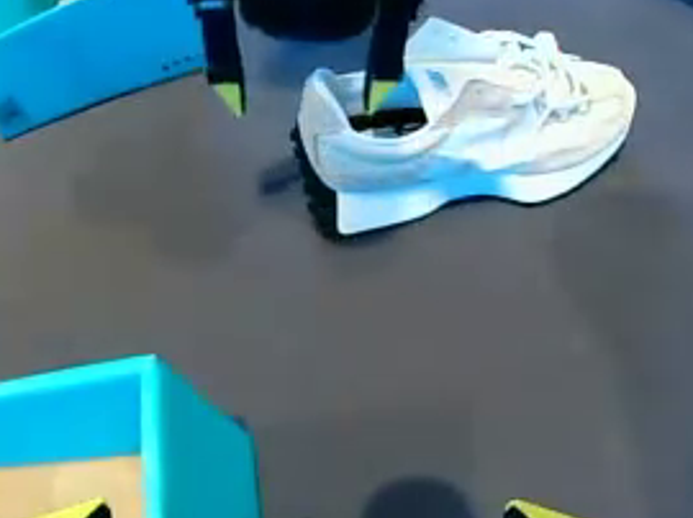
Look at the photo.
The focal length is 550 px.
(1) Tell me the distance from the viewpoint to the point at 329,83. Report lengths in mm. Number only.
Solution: 366
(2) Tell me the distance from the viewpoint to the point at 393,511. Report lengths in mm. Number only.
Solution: 309
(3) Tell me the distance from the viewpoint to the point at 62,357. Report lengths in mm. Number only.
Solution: 399
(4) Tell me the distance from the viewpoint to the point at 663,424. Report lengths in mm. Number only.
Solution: 310
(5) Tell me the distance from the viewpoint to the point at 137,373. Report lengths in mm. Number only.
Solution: 227
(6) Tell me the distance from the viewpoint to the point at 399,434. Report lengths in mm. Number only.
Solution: 335
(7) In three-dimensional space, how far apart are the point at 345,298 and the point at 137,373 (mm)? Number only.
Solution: 191
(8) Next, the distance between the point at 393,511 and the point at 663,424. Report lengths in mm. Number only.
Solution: 192
